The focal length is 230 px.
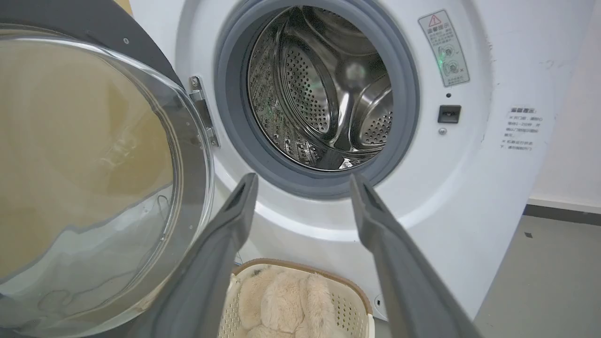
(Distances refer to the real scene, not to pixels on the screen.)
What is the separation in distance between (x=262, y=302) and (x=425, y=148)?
400 mm

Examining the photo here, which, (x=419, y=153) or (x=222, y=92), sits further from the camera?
(x=222, y=92)

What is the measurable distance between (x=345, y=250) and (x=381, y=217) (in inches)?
14.89

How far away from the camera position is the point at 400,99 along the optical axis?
0.28 metres

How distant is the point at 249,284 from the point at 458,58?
1.746 ft

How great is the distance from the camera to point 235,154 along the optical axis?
47.4 cm

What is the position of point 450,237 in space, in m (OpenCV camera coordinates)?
(0.217, 0.101, 0.327)

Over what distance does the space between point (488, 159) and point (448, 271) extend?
0.655 ft

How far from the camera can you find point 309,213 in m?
0.45

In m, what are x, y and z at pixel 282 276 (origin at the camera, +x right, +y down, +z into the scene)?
(-0.035, 0.228, 0.479)

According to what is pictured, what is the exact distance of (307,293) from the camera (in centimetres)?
41.7

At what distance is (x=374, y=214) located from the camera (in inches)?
3.39

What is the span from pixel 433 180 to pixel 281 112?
0.48m

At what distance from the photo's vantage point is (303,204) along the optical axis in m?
0.45

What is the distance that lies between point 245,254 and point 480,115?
0.57 meters

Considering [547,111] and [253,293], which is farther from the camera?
[253,293]

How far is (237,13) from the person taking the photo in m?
0.32

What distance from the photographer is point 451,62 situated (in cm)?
24.6

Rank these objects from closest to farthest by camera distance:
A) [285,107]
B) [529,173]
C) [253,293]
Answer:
[529,173] → [253,293] → [285,107]

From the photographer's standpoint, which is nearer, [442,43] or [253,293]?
[442,43]

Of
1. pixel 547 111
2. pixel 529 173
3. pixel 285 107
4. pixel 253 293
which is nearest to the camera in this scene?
pixel 547 111

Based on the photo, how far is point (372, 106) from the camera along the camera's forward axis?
2.190 ft

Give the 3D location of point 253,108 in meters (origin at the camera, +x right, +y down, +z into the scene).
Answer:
(-0.095, -0.123, 0.476)
